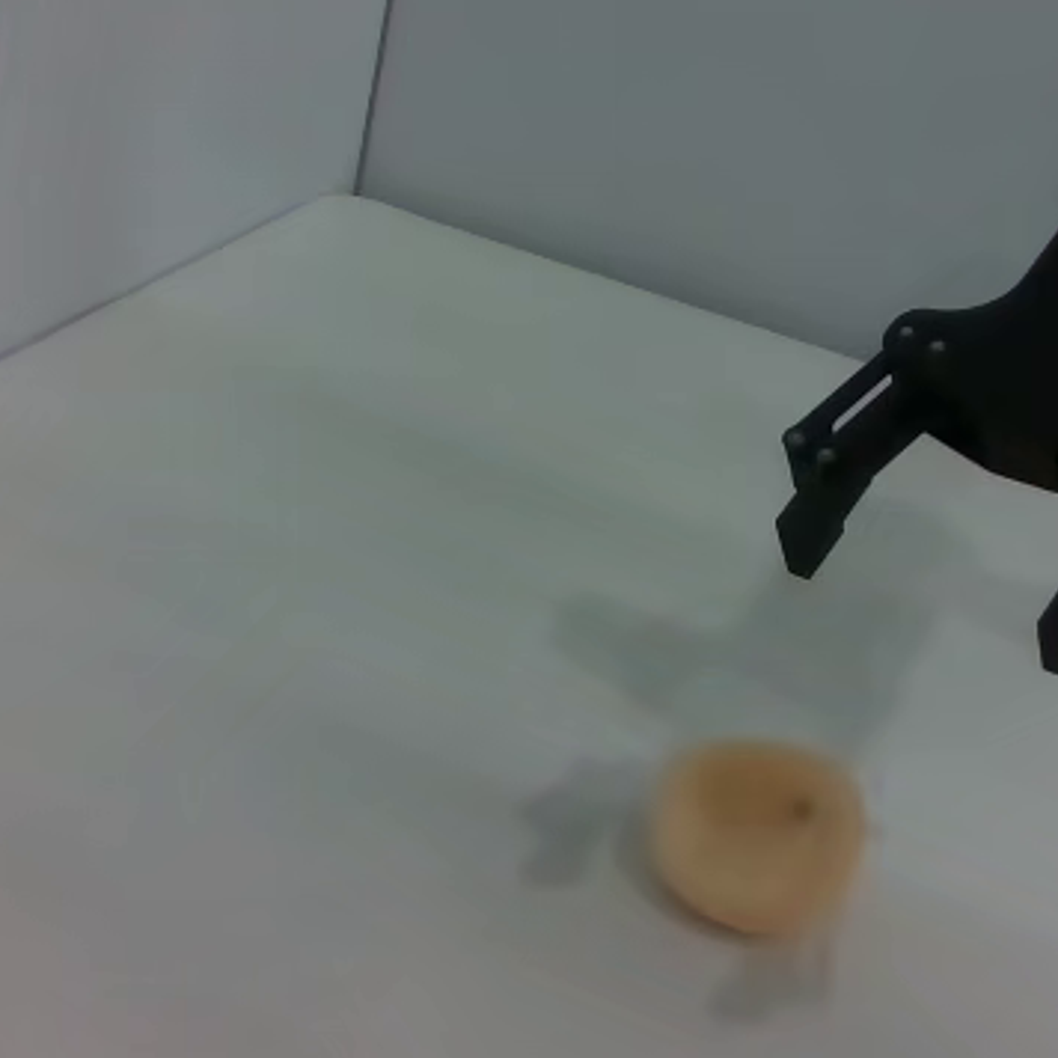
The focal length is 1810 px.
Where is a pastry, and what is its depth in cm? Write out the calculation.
Location: (759, 830)
Edges: (648, 801), (854, 869)
Span in pixels = sqrt((854 - 648)**2 + (869 - 801)**2) = 217 px
Actual span ~ 6.5 cm
Depth = focal length * actual span / span in pixels = 1810 * 6.5 / 217 = 54.2 cm
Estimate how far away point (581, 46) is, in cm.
95.4
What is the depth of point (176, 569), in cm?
63.4
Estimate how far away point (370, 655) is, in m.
0.611
